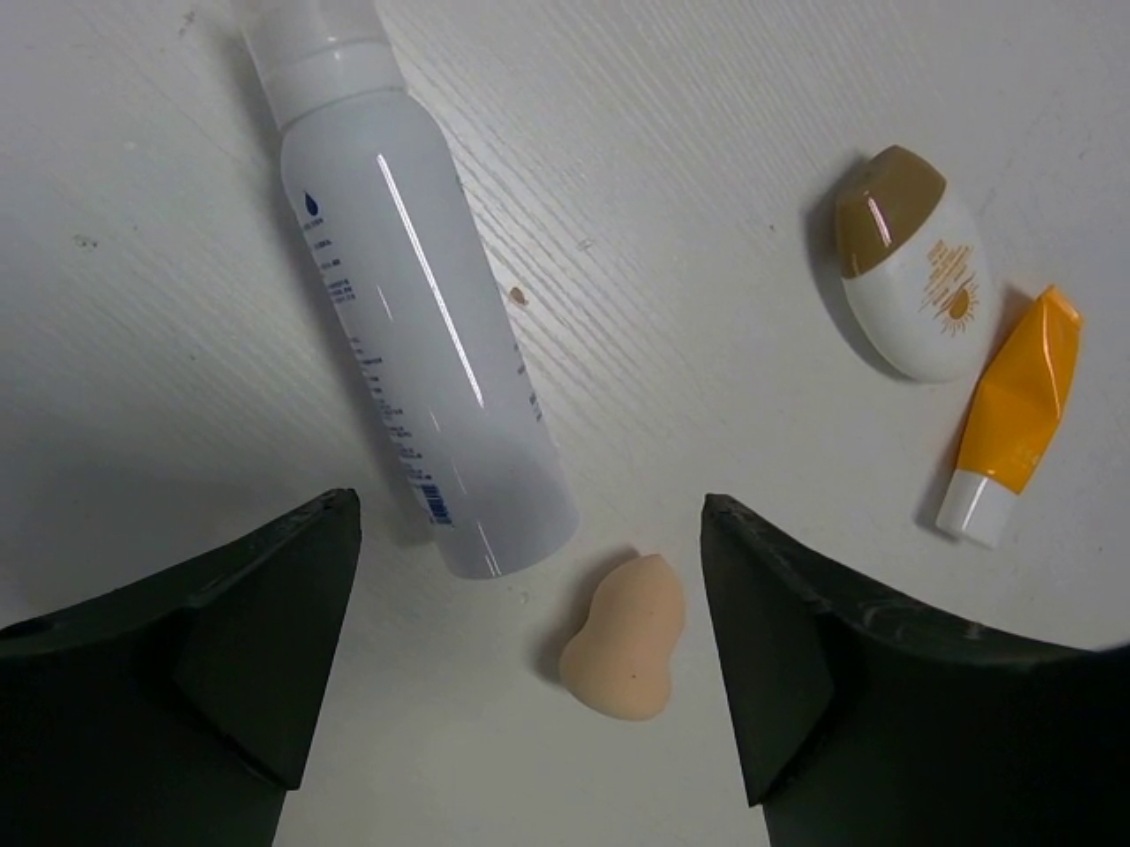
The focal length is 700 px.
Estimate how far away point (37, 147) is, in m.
0.17
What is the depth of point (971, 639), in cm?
7.2
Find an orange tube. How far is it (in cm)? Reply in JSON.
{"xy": [1026, 383], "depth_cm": 29.9}
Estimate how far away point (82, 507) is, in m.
0.19
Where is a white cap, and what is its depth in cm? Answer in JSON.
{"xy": [320, 52], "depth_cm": 16.2}
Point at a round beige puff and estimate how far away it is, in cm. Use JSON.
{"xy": [618, 660], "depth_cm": 22.9}
